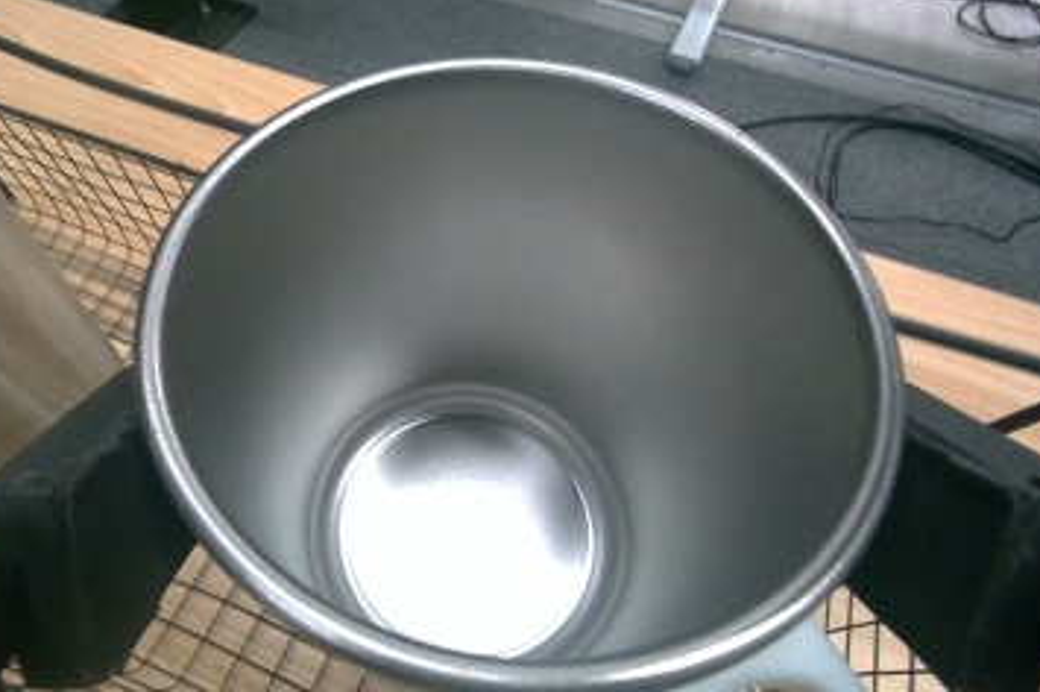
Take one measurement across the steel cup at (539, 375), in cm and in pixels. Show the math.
Physical size ≈ 8.2 cm
Opposite edges: (139, 375), (900, 375)
Size in the image = 900 − 139 = 761 px
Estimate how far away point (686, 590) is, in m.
0.085
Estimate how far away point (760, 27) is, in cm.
145.0
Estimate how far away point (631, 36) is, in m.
1.421
